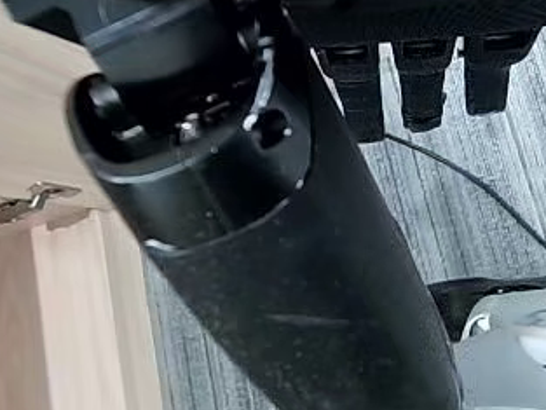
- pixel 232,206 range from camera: 6.5cm
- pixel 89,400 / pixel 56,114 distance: 35.9cm
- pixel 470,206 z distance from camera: 60.6cm
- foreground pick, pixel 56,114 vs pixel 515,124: pixel 56,114
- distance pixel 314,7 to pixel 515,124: 59.5cm
